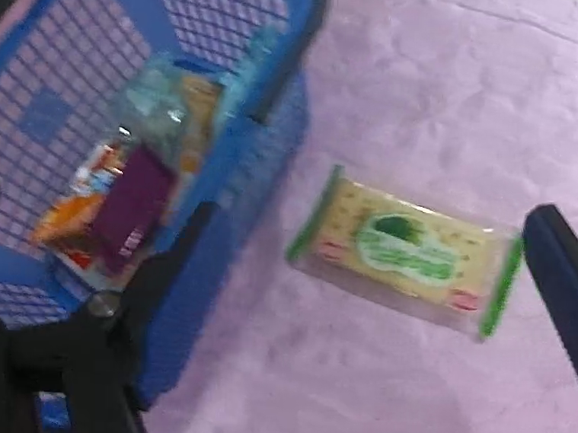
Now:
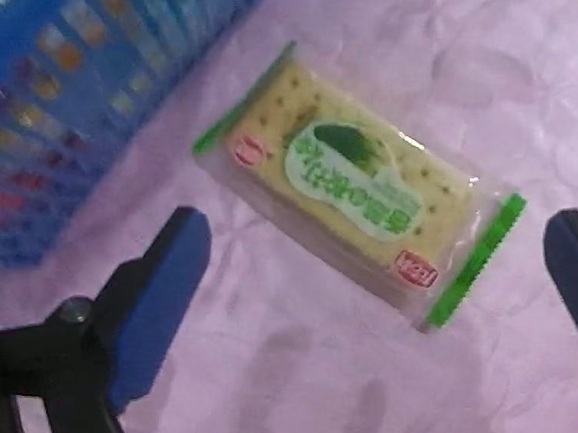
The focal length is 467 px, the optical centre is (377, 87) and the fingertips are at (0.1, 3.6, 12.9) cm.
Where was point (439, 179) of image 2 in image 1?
[466, 236]
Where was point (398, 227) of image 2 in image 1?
[446, 275]
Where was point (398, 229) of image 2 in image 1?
[446, 276]
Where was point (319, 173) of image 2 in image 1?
[382, 253]
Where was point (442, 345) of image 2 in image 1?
[496, 348]
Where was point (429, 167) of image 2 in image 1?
[458, 230]
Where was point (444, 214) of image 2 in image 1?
[475, 259]
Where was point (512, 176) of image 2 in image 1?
[516, 220]
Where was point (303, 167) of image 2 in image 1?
[370, 251]
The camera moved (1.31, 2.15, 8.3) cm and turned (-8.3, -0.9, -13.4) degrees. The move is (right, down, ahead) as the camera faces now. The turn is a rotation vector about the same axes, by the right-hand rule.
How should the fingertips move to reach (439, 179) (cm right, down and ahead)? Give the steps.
Match in image 1: (466, 236)
Lens distortion: small
Corrected for the turn = (466, 236) rotated by (8.3, 0.9, 13.4) degrees = (442, 182)
Shift in x = 442 - 439 = 3 px, too small to triangulate
Depth: about 19.4 cm
Right of the camera = (x - centre x) * depth / focal length = (439 - 377) * 19.4 / 467 = 2.6 cm
Down from the camera = (y - centre y) * depth / focal length = (179 - 87) * 19.4 / 467 = 3.8 cm
Offset = (right, down, depth) - fingertips = (2.6, 3.8, 19.4) - (0.1, 3.6, 12.9) = (2.5, 0.2, 6.5) cm
Is that point where the fingertips would close? no
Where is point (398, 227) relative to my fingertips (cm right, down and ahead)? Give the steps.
Match in image 1: (446, 275)
Lens distortion: noticeable, but triangulation still works here
Corrected for the turn = (446, 275) rotated by (8.3, 0.9, 13.4) degrees = (414, 212)
Shift in x = 414 - 398 = 16 px
Pixels from centre = 414 - 377 = 37 px
Depth = (focal length * move right - pixels from centre * move ahead) / shift = (467 * 1.31 - 37 * 8.3) / 16 = (611.77 - 307.1) / 16 = 304.67 / 16 = 19.0 cm
Right of the camera: about 0.9 cm
Down from the camera: about 5.9 cm
Offset = (right, down, depth) - fingertips = (0.9, 5.9, 19.0) - (0.1, 3.6, 12.9) = (0.8, 2.3, 6.1) cm
Is that point where the fingertips would close? no
